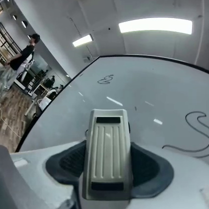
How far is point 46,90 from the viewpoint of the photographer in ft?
13.048

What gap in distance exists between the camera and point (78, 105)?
0.883 feet

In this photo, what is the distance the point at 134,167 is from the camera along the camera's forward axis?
64 millimetres

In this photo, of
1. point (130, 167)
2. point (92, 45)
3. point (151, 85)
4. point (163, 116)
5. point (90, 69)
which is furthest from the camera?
point (92, 45)

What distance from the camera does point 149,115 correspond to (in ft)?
0.504

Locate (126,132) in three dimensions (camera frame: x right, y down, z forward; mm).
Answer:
(27, 35, 88)

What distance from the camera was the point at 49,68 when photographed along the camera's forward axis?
3817mm

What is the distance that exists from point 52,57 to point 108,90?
15.676ft

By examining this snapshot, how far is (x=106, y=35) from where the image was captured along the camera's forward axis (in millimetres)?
2199

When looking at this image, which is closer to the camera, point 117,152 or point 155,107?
point 117,152

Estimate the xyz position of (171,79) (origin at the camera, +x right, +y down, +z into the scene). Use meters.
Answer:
(0.206, -0.078, 0.177)

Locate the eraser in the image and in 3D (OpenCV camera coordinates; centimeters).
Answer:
(107, 152), at (0.3, 5.2, 7.5)

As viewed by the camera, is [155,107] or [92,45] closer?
[155,107]

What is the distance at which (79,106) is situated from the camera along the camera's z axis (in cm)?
26.3

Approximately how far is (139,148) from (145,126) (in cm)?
8.9

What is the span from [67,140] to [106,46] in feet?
11.389

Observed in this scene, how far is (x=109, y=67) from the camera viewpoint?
1.149 ft

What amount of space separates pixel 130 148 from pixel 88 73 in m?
0.409

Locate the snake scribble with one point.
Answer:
[202, 128]
